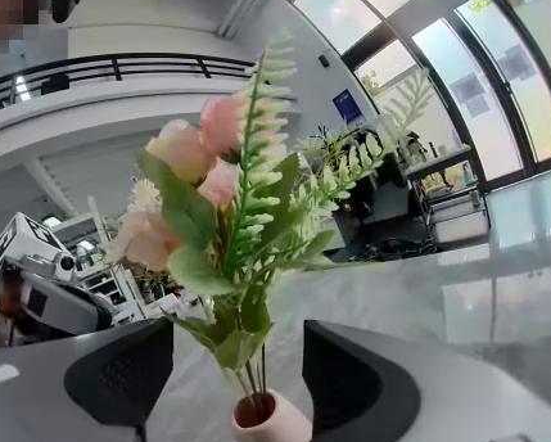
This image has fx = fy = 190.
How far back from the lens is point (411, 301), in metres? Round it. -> 0.30 metres.
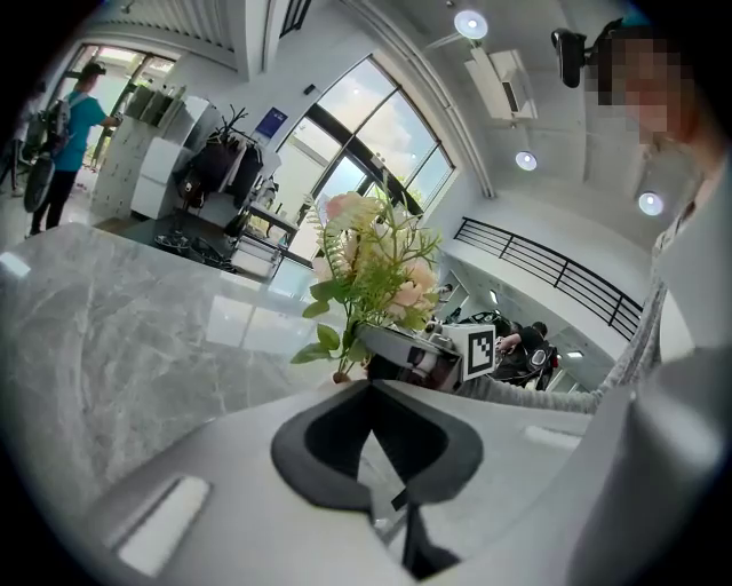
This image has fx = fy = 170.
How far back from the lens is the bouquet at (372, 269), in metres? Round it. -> 0.17 metres.
